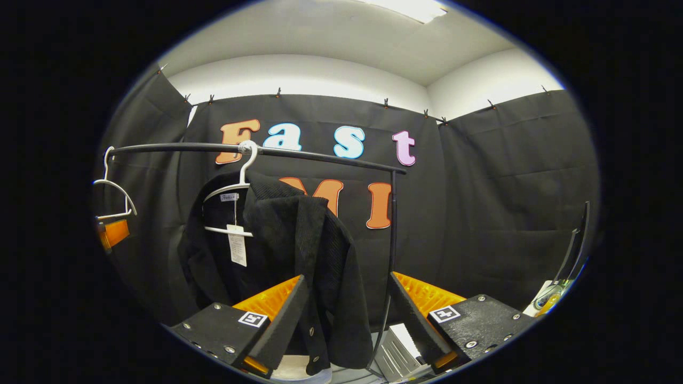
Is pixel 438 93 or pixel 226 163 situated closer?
pixel 226 163

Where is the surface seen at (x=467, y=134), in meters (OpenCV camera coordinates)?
(1.092, -0.609, 1.095)

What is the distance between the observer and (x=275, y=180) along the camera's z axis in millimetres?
275

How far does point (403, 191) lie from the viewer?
1.168 meters

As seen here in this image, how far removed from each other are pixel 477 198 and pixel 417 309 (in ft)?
4.462

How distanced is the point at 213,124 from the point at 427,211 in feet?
6.037

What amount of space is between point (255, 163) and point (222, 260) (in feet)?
2.632

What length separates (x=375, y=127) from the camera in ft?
3.958

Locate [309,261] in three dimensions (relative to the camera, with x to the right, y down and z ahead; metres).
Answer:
(-0.051, 0.113, 0.237)

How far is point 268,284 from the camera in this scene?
0.287 metres

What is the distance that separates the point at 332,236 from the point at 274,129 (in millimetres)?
1052

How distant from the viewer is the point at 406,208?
116.3cm

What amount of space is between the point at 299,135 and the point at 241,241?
3.090 ft

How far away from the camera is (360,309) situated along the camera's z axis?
237 mm

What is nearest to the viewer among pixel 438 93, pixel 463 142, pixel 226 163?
pixel 226 163

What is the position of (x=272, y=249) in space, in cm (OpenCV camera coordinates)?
(-11.1, 9.7, 23.9)

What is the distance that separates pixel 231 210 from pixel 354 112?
1.218 metres

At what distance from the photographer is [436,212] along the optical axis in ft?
4.080

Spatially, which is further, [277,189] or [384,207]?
[384,207]

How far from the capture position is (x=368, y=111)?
48.09 inches

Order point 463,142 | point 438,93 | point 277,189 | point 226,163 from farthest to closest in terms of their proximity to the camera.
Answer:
point 438,93
point 463,142
point 226,163
point 277,189

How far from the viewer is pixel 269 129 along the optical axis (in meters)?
1.004
